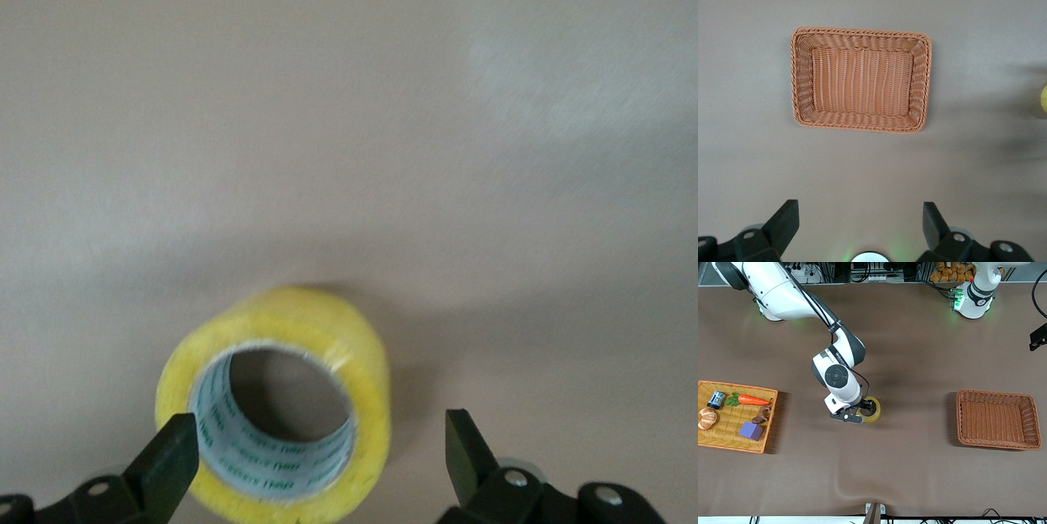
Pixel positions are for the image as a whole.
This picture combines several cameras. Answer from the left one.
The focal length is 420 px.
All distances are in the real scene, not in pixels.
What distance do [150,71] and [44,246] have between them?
0.383ft

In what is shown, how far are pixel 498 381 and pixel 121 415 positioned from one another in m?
0.219

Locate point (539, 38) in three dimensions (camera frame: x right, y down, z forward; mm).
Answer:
(88, -106, 197)

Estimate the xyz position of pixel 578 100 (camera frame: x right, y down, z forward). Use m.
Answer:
(0.108, -0.077, 0.199)

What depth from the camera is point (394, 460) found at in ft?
0.771

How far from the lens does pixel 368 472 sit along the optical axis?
0.183 meters

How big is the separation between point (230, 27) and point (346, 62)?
0.061 metres

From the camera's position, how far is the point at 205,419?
0.696ft

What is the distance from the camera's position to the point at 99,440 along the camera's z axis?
254mm

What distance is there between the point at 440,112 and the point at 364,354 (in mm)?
122

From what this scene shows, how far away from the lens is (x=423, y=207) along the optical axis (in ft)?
0.701

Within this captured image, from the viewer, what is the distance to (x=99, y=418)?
25.2 centimetres

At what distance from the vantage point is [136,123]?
222mm

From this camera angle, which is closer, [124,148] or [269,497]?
[269,497]

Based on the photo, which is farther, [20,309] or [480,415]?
[20,309]

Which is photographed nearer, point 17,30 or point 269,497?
point 269,497

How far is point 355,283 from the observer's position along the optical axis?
0.223 m

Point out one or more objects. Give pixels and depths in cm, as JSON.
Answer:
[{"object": "tape", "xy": [329, 349], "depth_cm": 17.5}]
